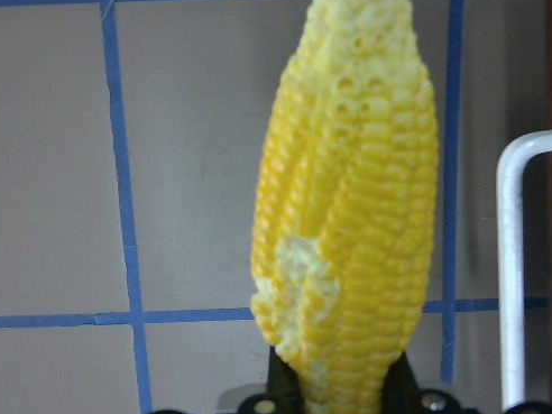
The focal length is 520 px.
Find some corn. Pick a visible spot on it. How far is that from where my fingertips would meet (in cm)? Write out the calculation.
Where the fingertips would meet: pixel (332, 361), depth ≈ 16.0 cm
Corn: pixel (342, 231), depth ≈ 11.9 cm
Ahead = object depth − fingertip depth = 11.9 − 16.0 = -4.1 cm
Right of the fingertips ≈ -0.1 cm
Down from the fingertips ≈ -4.4 cm
Straight-line distance = √(ahead² + right² + down²) = √((-4.1)² + (-0.1)² + (-4.4)²) = 6.0 cm
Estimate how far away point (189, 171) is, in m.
0.39
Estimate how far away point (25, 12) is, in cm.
36.3
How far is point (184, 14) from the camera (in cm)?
36.4
